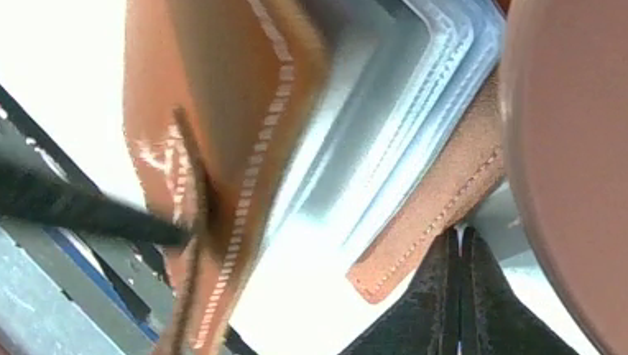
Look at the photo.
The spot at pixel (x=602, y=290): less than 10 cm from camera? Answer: yes
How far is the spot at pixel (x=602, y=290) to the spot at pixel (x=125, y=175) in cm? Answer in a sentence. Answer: Measured point to point, the spot at pixel (x=602, y=290) and the spot at pixel (x=125, y=175) are 21.0 cm apart.
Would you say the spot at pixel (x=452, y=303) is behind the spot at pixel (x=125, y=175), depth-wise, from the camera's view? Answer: no
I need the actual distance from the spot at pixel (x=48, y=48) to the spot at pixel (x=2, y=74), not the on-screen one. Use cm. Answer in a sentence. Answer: distance from the spot at pixel (x=48, y=48) to the spot at pixel (x=2, y=74) is roughly 5.0 cm
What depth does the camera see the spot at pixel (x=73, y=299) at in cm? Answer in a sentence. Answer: The camera is separated from the spot at pixel (x=73, y=299) by 39.0 cm.
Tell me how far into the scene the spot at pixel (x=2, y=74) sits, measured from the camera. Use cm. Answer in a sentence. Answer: By my estimate, the spot at pixel (x=2, y=74) is 27.5 cm from the camera.
